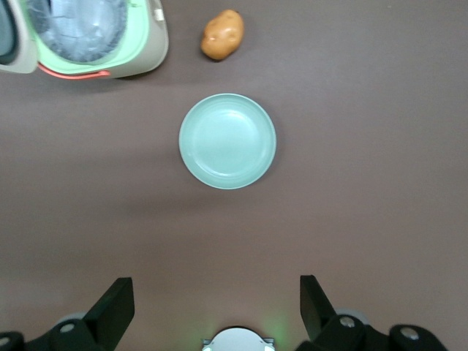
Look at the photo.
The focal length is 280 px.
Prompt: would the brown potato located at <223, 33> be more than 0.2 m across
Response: Nope

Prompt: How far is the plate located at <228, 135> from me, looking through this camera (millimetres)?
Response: The plate located at <228, 135> sits about 594 mm away.

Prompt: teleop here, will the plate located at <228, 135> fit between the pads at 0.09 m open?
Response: Nope

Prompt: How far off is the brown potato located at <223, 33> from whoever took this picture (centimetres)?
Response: Roughly 50.2 cm.

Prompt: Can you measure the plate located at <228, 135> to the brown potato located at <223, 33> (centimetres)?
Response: Straight line: 19.4 cm.

